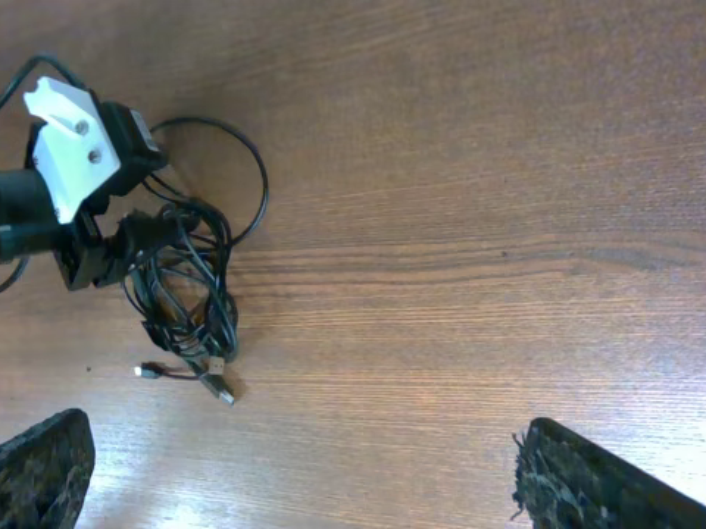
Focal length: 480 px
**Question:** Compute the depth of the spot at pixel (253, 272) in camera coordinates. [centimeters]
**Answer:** Around 38.1 centimeters.

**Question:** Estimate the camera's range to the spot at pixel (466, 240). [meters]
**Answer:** Close to 0.336 meters.

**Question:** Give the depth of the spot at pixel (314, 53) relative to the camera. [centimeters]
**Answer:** About 36.4 centimeters.

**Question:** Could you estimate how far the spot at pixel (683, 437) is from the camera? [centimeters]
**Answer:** The camera is 30.3 centimeters from the spot at pixel (683, 437).

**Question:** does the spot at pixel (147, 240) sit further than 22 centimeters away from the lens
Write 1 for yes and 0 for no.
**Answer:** 1

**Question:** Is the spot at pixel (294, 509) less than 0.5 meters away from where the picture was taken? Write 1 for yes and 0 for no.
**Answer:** 1

